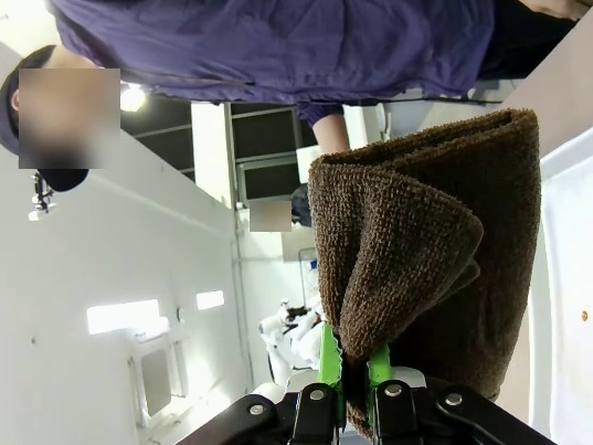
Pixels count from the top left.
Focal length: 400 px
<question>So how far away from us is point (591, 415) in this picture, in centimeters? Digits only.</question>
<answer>30.0</answer>
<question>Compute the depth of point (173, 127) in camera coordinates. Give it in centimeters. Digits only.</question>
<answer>663.6</answer>
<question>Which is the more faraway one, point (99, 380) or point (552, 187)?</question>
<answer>point (99, 380)</answer>
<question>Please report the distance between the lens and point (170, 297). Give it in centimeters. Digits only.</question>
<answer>355.7</answer>
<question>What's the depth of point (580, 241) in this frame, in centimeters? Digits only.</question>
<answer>34.0</answer>
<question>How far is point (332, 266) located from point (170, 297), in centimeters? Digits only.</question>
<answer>369.8</answer>
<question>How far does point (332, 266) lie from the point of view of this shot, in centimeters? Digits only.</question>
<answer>11.5</answer>
